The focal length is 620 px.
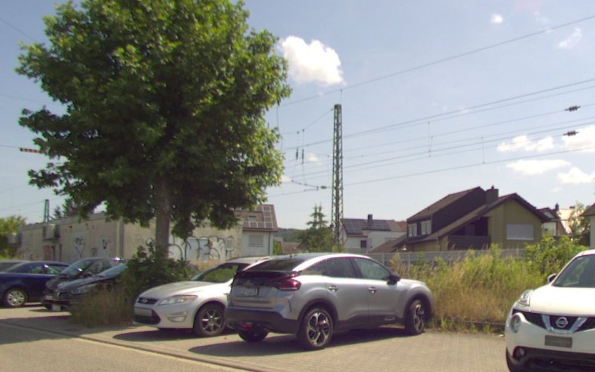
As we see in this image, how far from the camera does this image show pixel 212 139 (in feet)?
49.2

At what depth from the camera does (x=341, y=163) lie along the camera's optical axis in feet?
143

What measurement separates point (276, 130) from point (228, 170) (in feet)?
6.45

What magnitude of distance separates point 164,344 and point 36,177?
6627 millimetres

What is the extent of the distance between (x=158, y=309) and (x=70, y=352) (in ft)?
5.14

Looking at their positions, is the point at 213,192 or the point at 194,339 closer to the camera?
the point at 194,339

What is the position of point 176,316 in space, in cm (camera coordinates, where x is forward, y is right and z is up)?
(1145, -214, -229)

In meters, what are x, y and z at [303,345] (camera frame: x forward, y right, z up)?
(9.62, 0.10, -2.42)

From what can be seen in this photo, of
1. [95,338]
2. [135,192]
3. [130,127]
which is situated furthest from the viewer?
[135,192]

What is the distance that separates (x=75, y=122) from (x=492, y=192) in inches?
1530

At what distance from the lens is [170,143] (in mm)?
14173

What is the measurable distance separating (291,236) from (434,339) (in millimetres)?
59913

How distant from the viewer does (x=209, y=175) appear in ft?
50.5

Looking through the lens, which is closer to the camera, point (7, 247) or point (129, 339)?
point (129, 339)

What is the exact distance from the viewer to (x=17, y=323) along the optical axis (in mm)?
16058

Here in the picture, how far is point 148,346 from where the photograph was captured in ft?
36.4

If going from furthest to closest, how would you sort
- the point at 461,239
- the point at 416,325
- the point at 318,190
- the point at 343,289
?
the point at 461,239 → the point at 318,190 → the point at 416,325 → the point at 343,289

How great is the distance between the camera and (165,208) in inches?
618

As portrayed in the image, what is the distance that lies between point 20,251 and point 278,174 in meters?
27.7

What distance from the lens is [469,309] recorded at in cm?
1213

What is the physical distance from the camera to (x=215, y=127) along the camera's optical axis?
1494 cm

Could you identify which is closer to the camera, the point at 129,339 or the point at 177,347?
the point at 177,347

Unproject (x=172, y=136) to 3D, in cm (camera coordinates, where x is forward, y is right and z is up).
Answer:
(1481, -275, 105)
